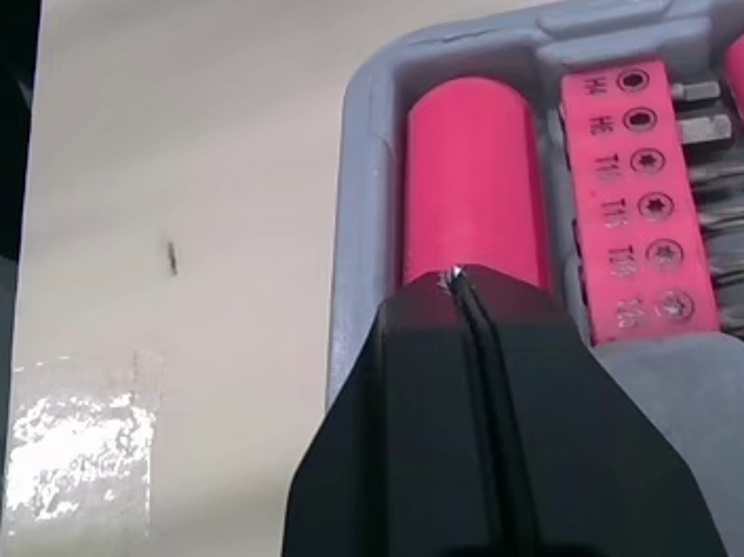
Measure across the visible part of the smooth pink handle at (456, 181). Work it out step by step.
Actual span ≈ 2.1 cm
Edges: (405, 180), (540, 183)
Apparent span = √((540 - 405)² + (183 - 180)²) = 135 px
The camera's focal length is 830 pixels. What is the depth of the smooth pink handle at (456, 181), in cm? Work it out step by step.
Depth = focal length × actual span / apparent span = 830 × 2.1 / 135 = 12.9 cm
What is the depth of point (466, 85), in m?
0.137
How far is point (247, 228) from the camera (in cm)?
15.7
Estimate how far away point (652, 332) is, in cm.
11.1
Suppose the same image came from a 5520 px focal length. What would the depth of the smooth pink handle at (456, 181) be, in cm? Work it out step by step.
Depth = focal length × actual span / apparent span = 5520 × 2.1 / 135 = 85.9 cm
